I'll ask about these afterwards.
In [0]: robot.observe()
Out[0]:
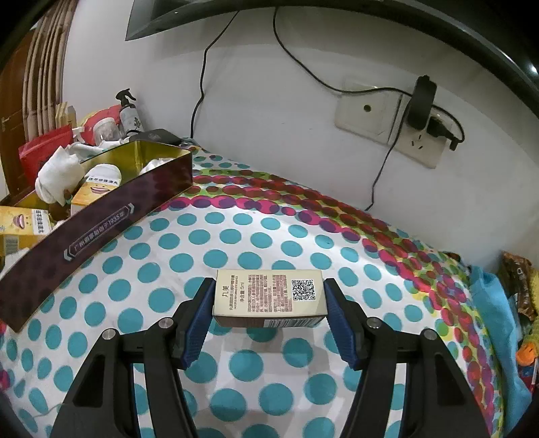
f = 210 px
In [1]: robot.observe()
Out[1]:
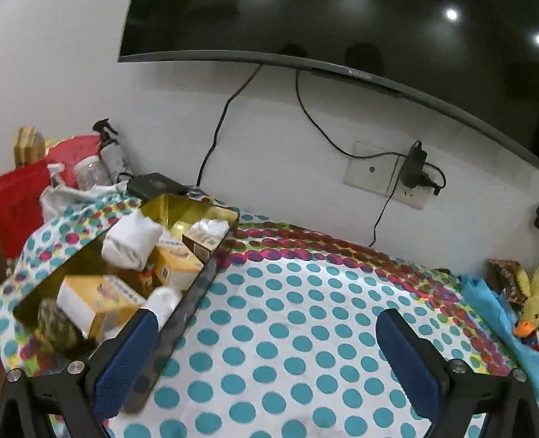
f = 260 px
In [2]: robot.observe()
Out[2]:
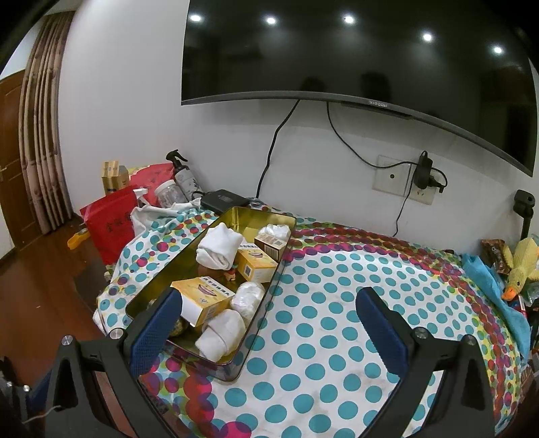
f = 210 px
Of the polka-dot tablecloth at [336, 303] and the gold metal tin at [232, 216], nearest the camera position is the polka-dot tablecloth.
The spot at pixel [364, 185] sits 46.7 centimetres from the camera.
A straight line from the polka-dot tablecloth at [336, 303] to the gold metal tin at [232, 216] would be 29.6 centimetres long.
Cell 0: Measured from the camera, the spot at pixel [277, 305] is 10.2 centimetres away.
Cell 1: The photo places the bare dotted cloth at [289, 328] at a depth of 29.3 centimetres.
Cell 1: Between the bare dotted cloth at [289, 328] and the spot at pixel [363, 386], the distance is 11.4 centimetres.
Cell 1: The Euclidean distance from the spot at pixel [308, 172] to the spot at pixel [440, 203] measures 28.0 centimetres.
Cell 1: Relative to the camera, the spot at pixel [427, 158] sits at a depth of 42.2 centimetres.
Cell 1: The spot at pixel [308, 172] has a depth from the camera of 50.2 centimetres.
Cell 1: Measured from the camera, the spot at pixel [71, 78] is 55.5 centimetres away.
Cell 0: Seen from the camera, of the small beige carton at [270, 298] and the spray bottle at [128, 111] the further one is the spray bottle.
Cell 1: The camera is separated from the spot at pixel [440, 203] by 44.3 centimetres.
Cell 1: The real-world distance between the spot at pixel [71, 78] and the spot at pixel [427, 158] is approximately 98.8 centimetres.
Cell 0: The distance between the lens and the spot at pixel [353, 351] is 6.3 centimetres.
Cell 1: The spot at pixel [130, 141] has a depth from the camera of 58.4 centimetres.
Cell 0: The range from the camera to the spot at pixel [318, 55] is 22.5 centimetres.
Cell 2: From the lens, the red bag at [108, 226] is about 39.4 centimetres away.
